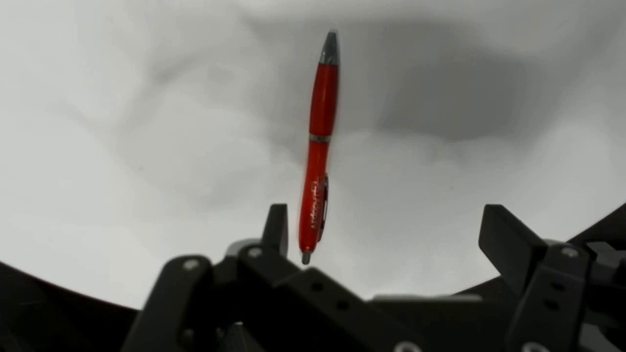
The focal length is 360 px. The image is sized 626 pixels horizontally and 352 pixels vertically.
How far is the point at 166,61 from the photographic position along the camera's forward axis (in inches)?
7.52

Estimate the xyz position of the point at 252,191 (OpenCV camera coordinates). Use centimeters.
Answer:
(-3.8, 0.9, 22.0)

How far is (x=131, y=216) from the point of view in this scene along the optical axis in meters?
0.23

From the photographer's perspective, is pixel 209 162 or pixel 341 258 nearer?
pixel 209 162

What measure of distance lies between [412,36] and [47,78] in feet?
0.64

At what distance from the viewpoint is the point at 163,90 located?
19.7 centimetres

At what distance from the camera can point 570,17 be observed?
185 mm

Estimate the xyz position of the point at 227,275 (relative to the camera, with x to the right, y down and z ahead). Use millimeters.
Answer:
(-27, 31, 113)

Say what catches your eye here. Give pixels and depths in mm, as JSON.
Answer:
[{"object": "pen", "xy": [320, 121], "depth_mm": 195}]

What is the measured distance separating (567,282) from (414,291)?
170 mm

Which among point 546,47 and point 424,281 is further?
point 424,281

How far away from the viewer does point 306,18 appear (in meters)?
0.18

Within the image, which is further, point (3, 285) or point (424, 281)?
point (3, 285)

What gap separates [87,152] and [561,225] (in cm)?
29.8

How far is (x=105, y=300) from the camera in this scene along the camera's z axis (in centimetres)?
25.2

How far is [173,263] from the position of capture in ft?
0.35

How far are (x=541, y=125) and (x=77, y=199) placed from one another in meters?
0.28

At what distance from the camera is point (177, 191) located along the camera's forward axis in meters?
0.22
